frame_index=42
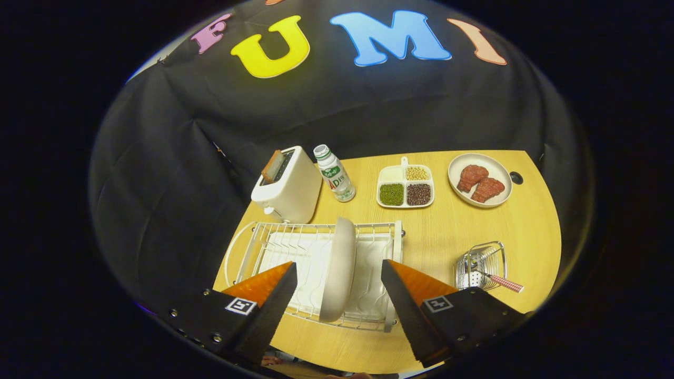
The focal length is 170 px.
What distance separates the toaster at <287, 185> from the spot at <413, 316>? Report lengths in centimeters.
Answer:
38.6
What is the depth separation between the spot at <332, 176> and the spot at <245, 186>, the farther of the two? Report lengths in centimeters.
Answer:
51.1
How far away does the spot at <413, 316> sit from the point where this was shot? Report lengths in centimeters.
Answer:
6.6
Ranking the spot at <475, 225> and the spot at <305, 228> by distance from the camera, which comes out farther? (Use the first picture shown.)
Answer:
spot at <305, 228>
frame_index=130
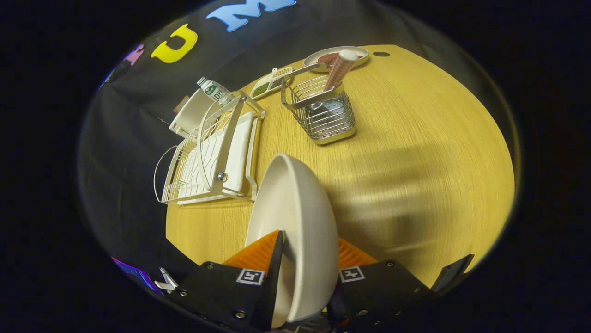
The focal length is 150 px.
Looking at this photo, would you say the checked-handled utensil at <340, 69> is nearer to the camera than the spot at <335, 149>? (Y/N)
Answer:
Y
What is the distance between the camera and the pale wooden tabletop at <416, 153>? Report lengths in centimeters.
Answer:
14.5
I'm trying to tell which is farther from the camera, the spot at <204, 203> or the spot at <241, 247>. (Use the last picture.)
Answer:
spot at <204, 203>
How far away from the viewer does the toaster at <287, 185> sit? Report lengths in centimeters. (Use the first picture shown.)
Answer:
39.7
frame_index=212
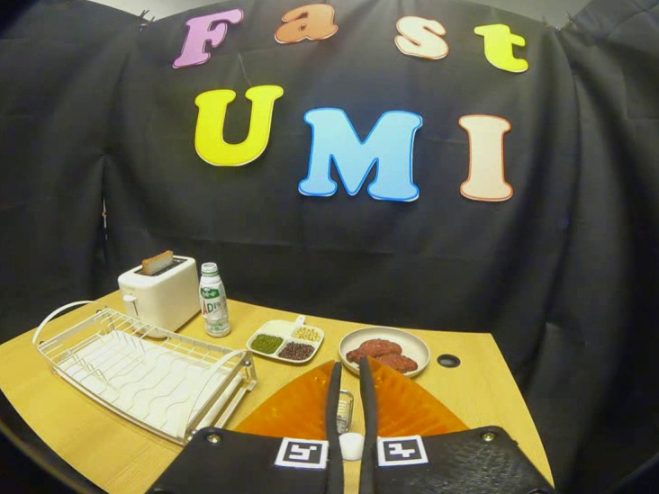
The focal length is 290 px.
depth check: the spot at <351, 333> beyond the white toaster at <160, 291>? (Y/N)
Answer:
Y
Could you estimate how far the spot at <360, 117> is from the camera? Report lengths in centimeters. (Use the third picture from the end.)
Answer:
55.8
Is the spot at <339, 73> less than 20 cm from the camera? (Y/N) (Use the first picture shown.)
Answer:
N
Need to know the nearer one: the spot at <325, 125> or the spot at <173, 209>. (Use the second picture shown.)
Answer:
spot at <325, 125>
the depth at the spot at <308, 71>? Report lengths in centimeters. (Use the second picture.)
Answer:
35.4
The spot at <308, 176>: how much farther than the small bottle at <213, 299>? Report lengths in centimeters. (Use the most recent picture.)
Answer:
21.6
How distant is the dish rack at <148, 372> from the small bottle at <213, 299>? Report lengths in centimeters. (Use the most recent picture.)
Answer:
24.1
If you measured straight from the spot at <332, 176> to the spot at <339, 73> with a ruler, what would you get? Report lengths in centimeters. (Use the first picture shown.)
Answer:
40.3
